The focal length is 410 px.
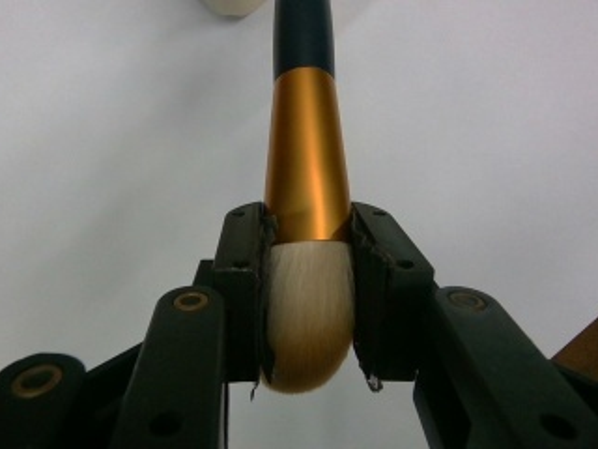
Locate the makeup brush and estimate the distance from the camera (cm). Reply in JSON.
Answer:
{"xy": [305, 169], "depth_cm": 9.9}

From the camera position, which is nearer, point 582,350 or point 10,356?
point 10,356

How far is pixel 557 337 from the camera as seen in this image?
0.27m

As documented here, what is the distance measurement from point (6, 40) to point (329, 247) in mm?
273

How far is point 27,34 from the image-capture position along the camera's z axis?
0.792 ft

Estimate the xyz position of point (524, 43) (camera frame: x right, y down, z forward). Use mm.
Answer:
(139, -112, 262)

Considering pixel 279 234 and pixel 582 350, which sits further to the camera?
pixel 582 350

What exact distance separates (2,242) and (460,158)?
11.74 inches

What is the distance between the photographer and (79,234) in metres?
0.25

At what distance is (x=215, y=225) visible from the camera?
10.03 inches

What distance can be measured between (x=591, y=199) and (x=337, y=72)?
0.18 meters

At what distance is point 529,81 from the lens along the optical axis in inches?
10.37

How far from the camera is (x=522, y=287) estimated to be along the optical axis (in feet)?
0.89

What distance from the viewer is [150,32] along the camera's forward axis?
246 mm

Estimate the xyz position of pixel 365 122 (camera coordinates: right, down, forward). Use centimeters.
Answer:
(4.1, -6.4, 25.8)

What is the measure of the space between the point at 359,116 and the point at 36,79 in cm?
20.7

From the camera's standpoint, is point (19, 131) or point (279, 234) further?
point (19, 131)

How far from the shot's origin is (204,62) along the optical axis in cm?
24.9
